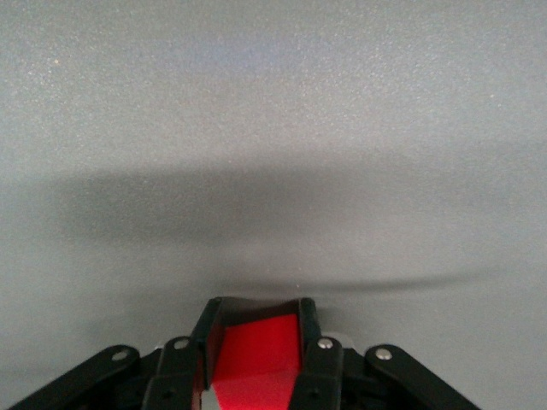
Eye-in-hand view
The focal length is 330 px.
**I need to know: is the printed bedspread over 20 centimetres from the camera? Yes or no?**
I can't spot any printed bedspread.

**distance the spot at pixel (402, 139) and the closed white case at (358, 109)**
I don't see a closed white case.

